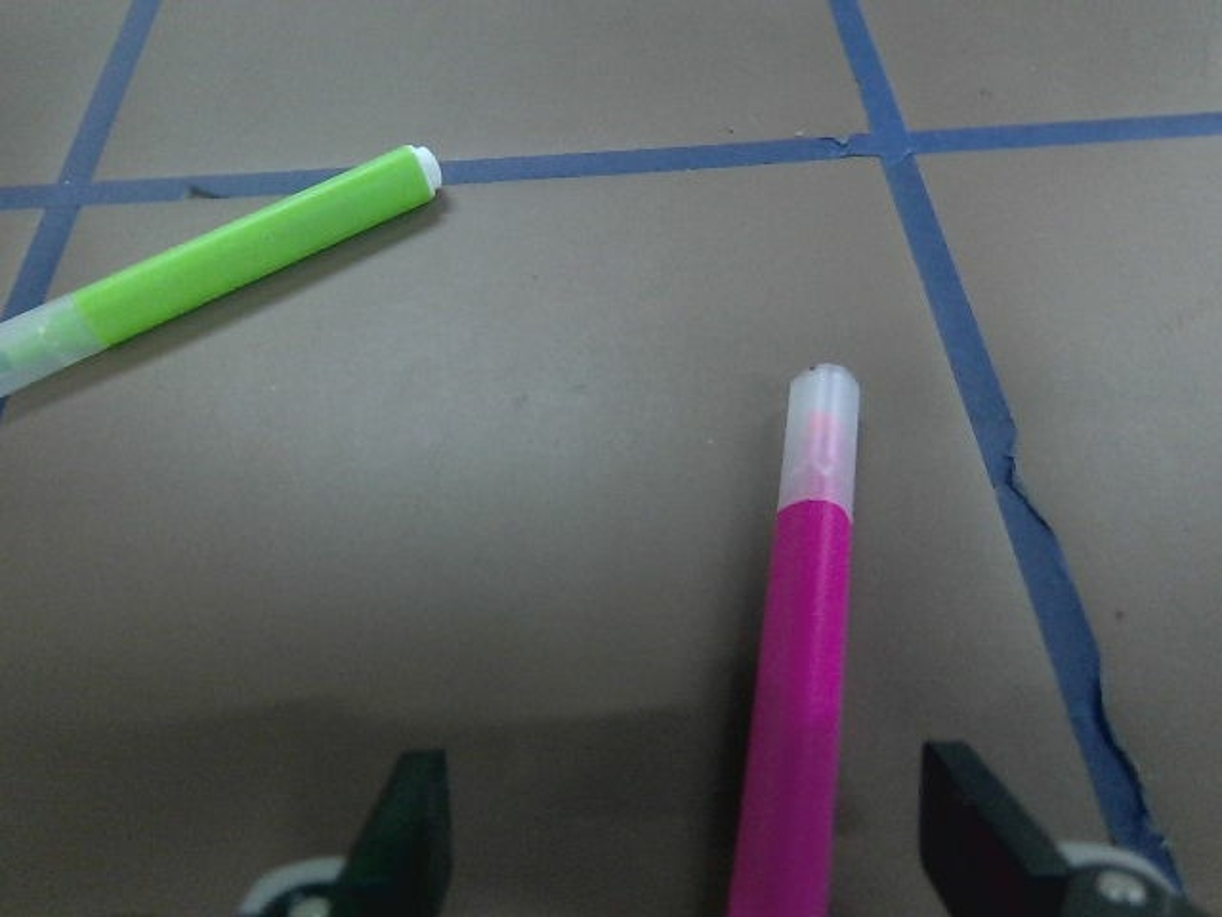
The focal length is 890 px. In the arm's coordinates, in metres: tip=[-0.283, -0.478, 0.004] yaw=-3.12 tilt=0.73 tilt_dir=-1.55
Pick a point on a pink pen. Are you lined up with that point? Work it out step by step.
Pink pen: pixel (783, 858)
Spot straight below the gripper: (679, 784)
Offset right in the image ~ 0.016 m
Offset up in the image ~ -0.015 m
Image right, in the arm's axes = (cos(yaw), sin(yaw)) = (cos(-3.12), sin(-3.12)) = (-1.000, -0.022)
Image up, in the arm's axes = (-sin(yaw), cos(yaw)) = (0.022, -1.000)
Move = offset right * image right + offset up * image up = 0.016 * (-1.000, -0.022) + (-0.015) * (0.022, -1.000) = (-0.016, 0.015) m
Goal = tip + move = (-0.283, -0.478) + (-0.016, 0.015) = (-0.299, -0.463) m
Length of the move = sqrt((-0.016)**2 + 0.015**2) = 0.022 m
Lined up (within 0.02 m)? 0.022 >= 0.02, so no
